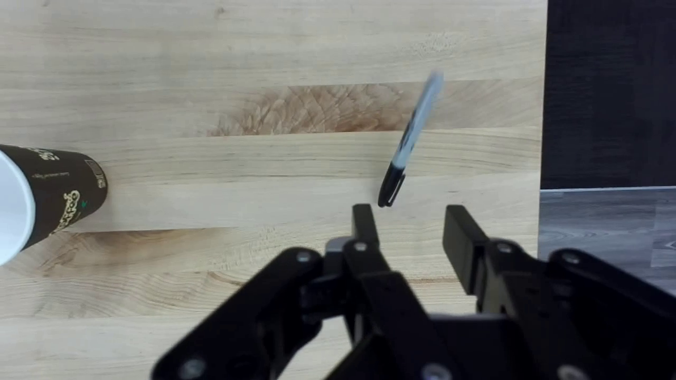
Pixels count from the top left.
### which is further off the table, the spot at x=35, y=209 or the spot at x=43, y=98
the spot at x=35, y=209

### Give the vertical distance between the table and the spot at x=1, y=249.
around 11.3 centimeters

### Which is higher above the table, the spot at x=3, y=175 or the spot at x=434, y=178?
the spot at x=3, y=175

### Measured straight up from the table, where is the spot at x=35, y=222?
around 10.8 centimeters

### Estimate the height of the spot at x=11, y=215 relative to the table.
around 11.2 centimeters

